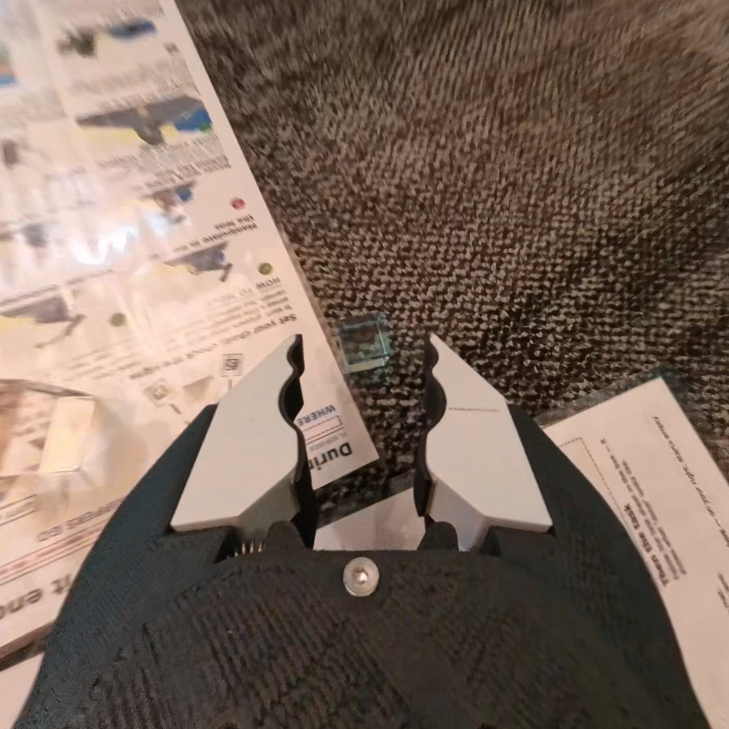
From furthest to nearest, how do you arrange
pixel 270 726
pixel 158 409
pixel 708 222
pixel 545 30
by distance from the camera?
pixel 545 30 → pixel 708 222 → pixel 158 409 → pixel 270 726

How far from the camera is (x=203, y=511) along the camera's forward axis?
2.52 inches

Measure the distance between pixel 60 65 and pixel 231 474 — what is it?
33.7 cm

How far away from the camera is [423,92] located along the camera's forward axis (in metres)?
0.245

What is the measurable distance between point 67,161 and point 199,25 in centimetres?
15.6

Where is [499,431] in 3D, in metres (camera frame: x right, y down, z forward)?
(0.036, 0.018, 0.082)

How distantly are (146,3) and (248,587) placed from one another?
0.406 m

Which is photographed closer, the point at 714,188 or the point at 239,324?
the point at 239,324

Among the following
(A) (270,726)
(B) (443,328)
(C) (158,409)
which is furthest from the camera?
(B) (443,328)

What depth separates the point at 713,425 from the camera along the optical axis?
0.190 meters

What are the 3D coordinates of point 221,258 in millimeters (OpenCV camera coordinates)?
(-89, -66, 191)

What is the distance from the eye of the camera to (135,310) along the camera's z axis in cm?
17.7

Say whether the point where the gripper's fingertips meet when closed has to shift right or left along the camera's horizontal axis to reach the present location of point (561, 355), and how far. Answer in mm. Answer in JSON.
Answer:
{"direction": "right", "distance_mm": 125}

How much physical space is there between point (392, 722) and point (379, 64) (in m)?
0.357

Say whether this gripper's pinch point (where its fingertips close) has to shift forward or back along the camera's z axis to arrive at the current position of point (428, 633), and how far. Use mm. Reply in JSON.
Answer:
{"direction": "back", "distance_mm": 109}

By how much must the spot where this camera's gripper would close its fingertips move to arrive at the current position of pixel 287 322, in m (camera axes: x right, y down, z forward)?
(-0.046, -0.012, 0.030)

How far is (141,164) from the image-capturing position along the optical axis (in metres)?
0.203

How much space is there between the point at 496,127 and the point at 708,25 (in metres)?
0.288

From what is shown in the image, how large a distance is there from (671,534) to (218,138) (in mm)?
374

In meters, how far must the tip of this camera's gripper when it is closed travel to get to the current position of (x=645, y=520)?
0.187

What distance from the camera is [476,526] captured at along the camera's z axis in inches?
2.50

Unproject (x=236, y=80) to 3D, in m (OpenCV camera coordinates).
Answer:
(-0.097, -0.215, 0.231)

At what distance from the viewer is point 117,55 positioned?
0.226 meters

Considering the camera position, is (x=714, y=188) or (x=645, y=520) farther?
(x=714, y=188)

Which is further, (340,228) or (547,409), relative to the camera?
(340,228)

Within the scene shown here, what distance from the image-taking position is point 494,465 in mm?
73

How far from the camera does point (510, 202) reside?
22.3cm
